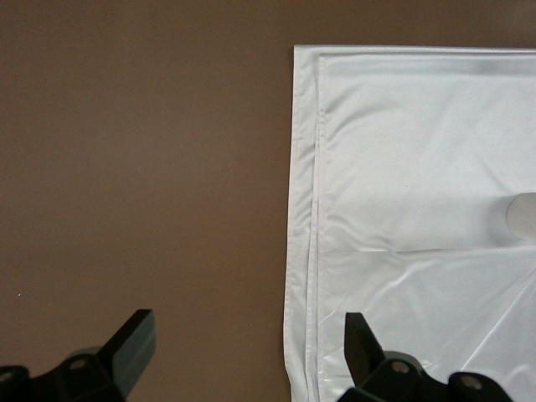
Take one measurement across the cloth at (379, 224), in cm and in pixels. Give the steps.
Actual span ≈ 40.3 cm
Endpoints: (288, 224), (505, 224)
Span in pixels = 505 − 288 = 217 px
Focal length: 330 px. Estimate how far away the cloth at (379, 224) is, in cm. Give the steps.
Distance = focal length × actual span ÷ span in pixels = 330 × 40.3 ÷ 217 = 61.3 cm
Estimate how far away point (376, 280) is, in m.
0.609
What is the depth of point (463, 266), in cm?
60.6
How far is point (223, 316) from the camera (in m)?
0.621
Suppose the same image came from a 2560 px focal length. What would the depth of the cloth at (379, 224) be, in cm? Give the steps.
Distance = focal length × actual span ÷ span in pixels = 2560 × 40.3 ÷ 217 = 475.4 cm
